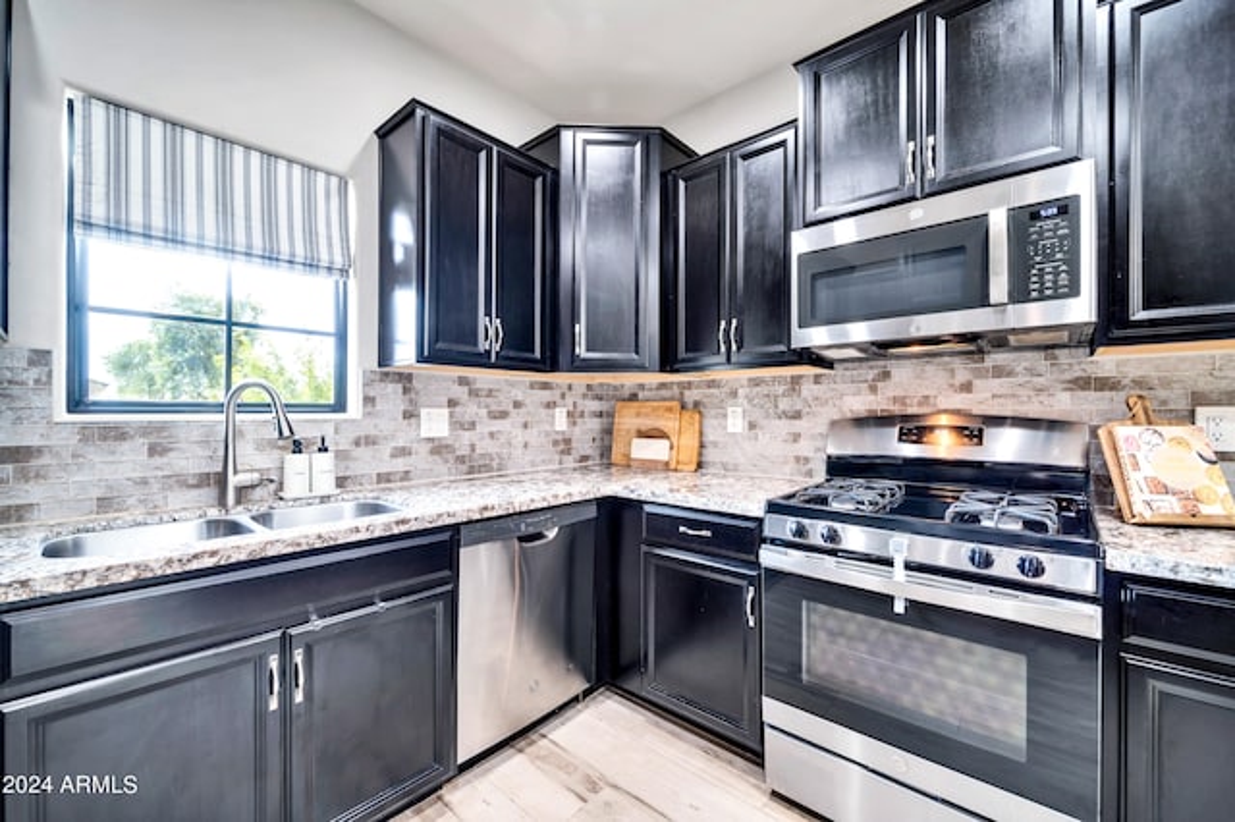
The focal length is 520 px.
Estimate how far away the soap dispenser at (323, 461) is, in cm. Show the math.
Edges: (322, 435), (323, 496)
Real span ~ 21.7 cm
Apparent span = sqrt((323 - 322)**2 + (496 - 435)**2) = 61 px
Distance = focal length * real span / apparent span = 520 * 21.7 / 61 = 185.0 cm
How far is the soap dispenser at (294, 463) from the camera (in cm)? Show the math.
Edges: (296, 436), (296, 498)
Real span ~ 21.6 cm
Apparent span = 498 - 436 = 62 px
Distance = focal length * real span / apparent span = 520 * 21.6 / 62 = 181.2 cm
